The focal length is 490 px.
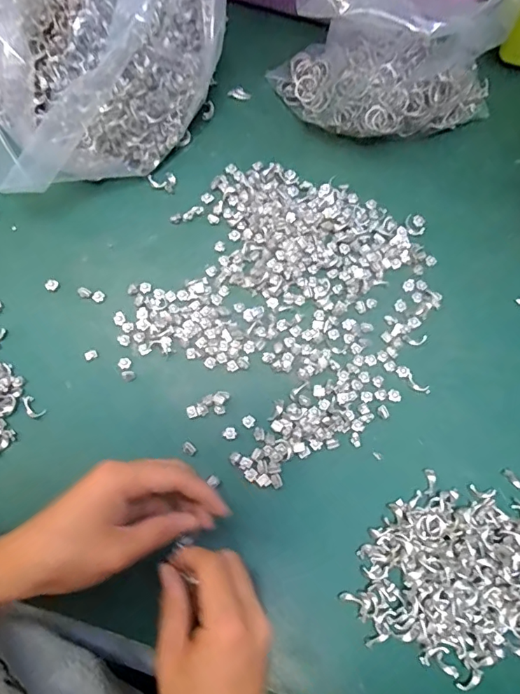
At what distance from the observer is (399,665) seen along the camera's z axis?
31.2cm

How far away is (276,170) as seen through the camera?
45.9cm

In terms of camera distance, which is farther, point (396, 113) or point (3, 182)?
point (396, 113)

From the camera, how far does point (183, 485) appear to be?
28.2 cm

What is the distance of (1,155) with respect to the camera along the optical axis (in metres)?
0.363

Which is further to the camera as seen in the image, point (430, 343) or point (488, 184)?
point (488, 184)

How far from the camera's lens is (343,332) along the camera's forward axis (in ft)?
1.327

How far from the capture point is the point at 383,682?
0.308 m

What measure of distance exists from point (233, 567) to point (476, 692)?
0.189 metres

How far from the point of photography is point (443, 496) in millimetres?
357

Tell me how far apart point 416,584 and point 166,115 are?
42.9 centimetres

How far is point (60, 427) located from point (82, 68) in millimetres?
293

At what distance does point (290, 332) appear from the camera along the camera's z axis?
40.4 centimetres

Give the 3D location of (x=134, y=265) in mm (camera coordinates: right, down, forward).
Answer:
(-108, -68, 420)

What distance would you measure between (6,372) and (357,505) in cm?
28.9

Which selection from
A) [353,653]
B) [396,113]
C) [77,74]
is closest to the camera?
[353,653]

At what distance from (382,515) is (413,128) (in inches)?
13.60

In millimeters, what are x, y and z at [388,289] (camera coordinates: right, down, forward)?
(106, -46, 422)

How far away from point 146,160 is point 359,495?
337 mm

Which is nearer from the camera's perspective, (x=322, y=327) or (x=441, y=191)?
(x=322, y=327)

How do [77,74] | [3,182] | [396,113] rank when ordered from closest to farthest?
[3,182], [77,74], [396,113]

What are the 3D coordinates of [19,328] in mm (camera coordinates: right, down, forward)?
(-198, -14, 393)

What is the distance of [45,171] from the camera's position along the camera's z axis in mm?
377
